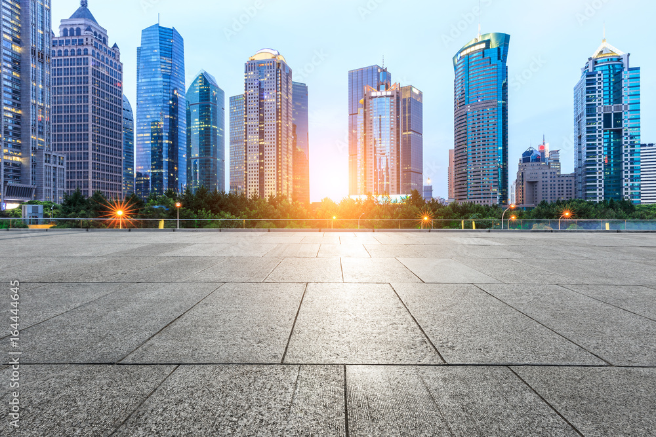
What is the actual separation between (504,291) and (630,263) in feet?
22.0

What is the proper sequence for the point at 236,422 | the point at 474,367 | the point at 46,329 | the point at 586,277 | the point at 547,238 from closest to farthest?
1. the point at 236,422
2. the point at 474,367
3. the point at 46,329
4. the point at 586,277
5. the point at 547,238

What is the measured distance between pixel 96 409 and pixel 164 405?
52 cm

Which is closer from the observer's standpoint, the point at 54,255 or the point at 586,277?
the point at 586,277

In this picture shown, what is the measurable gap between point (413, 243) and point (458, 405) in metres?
13.2

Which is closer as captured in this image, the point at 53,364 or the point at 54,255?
the point at 53,364

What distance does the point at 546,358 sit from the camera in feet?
11.0

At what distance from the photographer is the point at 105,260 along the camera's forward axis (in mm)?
9906

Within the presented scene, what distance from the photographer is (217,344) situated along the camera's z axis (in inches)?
145

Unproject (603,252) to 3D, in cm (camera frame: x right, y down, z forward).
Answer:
(1044, 129, 1214)

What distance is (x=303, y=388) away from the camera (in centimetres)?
278

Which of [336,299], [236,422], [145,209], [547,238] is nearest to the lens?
[236,422]

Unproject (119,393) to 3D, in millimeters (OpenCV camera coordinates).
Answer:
(-1767, 1481, 2705)

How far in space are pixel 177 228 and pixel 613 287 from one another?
25.8m

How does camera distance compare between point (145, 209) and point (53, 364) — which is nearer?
point (53, 364)

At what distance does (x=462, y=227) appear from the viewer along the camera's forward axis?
1016 inches

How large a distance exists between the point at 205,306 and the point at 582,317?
223 inches

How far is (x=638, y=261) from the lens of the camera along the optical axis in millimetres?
9891

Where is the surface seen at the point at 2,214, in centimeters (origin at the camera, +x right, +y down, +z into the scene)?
(-6579, -80, 6475)

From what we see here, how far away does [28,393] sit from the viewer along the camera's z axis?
271 cm

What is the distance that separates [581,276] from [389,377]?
23.2 feet

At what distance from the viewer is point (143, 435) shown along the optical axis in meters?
2.20

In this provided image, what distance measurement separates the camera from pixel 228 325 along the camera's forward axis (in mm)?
4285
